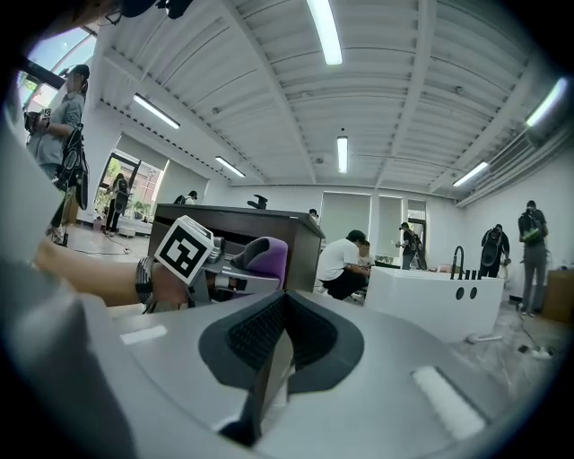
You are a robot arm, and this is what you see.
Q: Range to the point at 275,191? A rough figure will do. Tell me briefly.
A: Roughly 16 ft.
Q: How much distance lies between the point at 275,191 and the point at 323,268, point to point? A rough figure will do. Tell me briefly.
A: Around 13 ft.
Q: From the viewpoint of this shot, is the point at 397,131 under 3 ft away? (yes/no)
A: No.
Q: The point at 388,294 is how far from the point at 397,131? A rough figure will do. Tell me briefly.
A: Looks like 9 ft.
